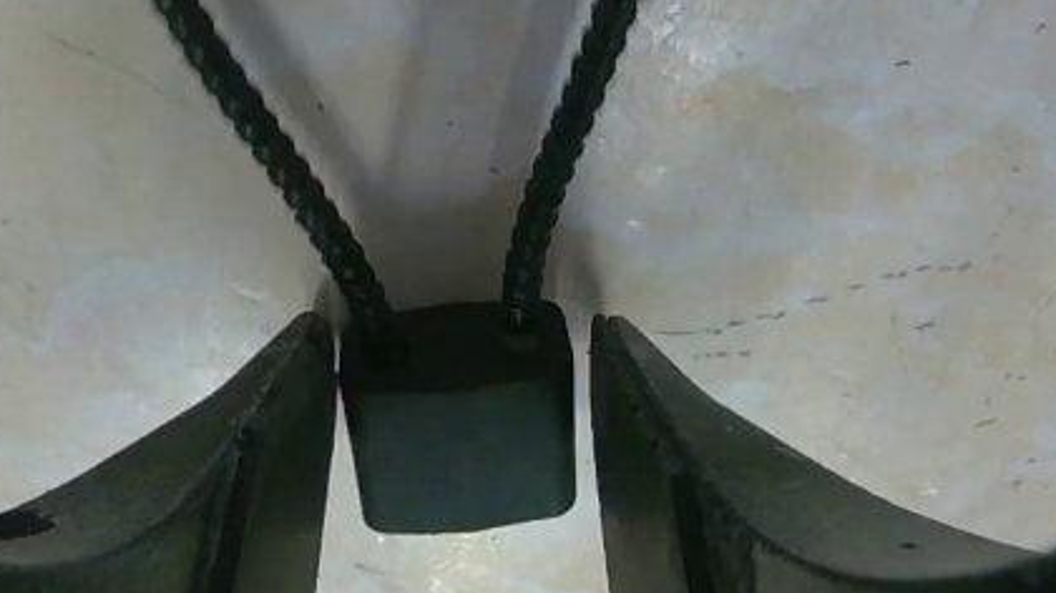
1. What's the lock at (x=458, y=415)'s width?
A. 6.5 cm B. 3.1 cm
B
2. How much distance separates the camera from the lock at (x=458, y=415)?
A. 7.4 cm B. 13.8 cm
B
